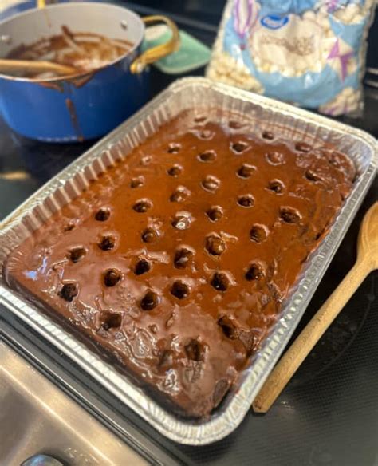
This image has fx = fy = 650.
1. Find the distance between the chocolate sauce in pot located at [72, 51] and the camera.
About 898 mm.
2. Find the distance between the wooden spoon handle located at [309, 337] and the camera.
About 606 mm.
